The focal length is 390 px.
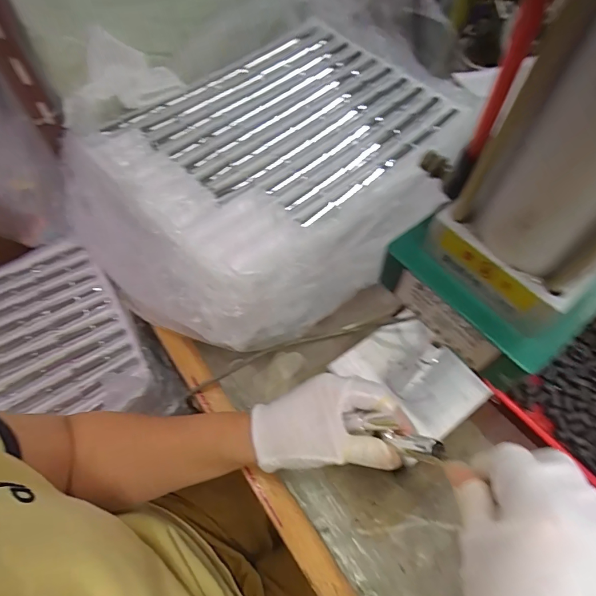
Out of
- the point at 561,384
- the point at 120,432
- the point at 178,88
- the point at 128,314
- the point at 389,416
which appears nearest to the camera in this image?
the point at 389,416

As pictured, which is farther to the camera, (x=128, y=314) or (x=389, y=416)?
(x=128, y=314)

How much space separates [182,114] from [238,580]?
54.5cm

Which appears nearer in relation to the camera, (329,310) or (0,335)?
(329,310)

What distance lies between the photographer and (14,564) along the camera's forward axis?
19.1 centimetres

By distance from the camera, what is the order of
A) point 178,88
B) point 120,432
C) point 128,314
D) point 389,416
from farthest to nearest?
point 128,314
point 178,88
point 120,432
point 389,416

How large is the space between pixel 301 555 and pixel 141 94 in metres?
0.552

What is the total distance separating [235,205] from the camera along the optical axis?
428 millimetres

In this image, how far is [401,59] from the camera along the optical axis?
1.846ft

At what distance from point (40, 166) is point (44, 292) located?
0.184 meters

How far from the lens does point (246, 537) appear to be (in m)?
0.474

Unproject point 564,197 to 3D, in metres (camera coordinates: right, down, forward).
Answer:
(0.102, -0.038, 0.148)

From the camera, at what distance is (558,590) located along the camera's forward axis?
0.152 meters

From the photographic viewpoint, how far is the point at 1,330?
0.540 metres

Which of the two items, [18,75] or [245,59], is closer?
[18,75]

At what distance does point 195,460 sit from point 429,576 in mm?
240

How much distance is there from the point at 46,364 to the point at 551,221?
59.6cm

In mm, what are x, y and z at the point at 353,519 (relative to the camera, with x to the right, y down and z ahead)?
(54, 217, 377)

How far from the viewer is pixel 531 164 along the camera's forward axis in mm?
155

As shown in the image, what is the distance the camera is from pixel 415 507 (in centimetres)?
38.5

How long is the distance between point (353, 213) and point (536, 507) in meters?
0.321

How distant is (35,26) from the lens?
18.17 inches

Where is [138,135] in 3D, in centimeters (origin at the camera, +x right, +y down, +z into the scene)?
(-19.6, -20.0, 47.4)
